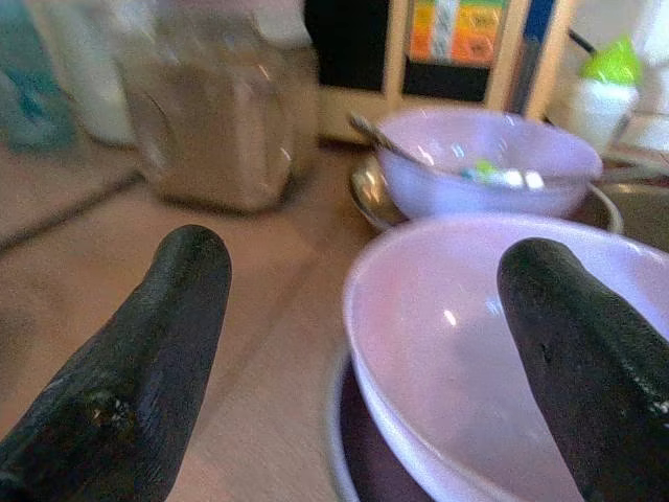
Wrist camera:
Q1. Give the depth of the spot at pixel (263, 28) relative to the camera.
A1. About 0.250 meters from the camera.

Q2. How far is the spot at pixel (308, 290) from me, looking through this camera?
A2. 0.251 meters.

Q3. Determine whether the spot at pixel (374, 192) is located at a distance greater than 0.2 meters from the camera. Yes or no?
A3. yes

Q4. Compute the depth of the spot at pixel (303, 38) in camera coordinates.
A4. 0.272 meters, roughly.

Q5. What's the z-distance of the spot at pixel (535, 86) from the camera?
A5. I'd say 0.326 meters.

